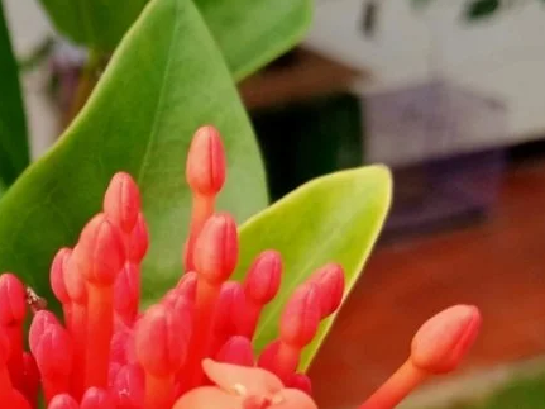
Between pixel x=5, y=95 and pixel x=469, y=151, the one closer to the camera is pixel x=5, y=95.
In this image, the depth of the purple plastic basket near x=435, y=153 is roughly 3.2 m.
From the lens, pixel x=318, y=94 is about 2.9 m away.
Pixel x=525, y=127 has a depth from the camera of 3.7 m.
